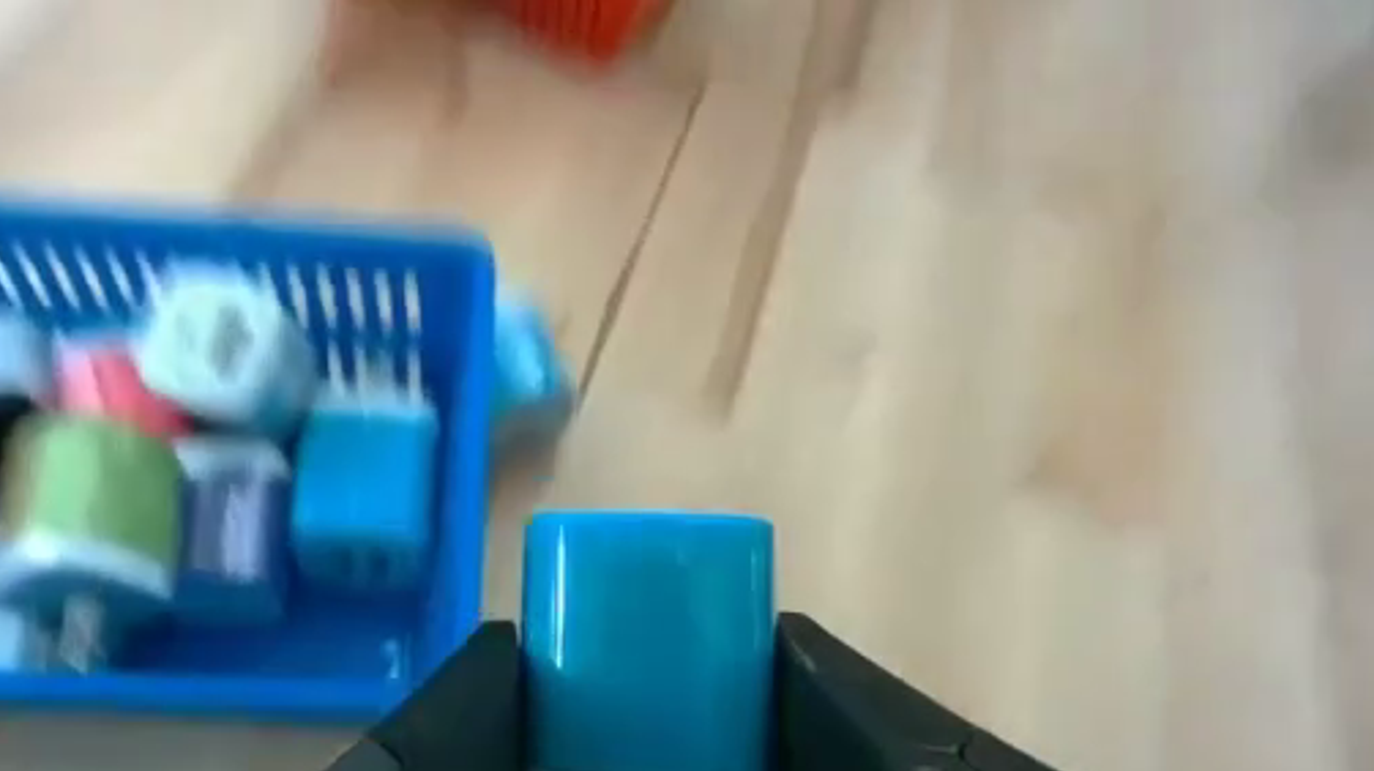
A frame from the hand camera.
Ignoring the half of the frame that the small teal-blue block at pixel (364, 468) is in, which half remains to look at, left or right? Right
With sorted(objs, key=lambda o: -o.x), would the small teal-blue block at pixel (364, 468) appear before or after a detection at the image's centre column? After
